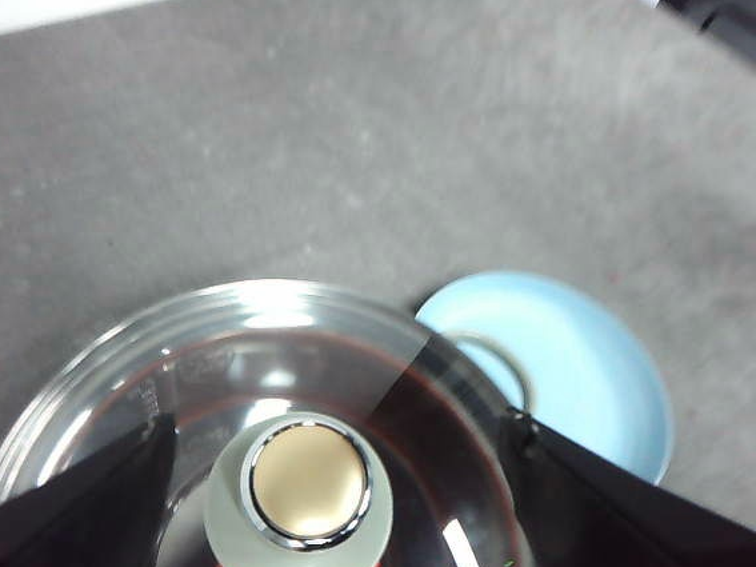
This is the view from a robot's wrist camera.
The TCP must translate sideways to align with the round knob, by 11 millimeters to the left.
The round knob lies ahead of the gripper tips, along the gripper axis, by 57 millimeters.
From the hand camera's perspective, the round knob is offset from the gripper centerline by 57 millimeters down.
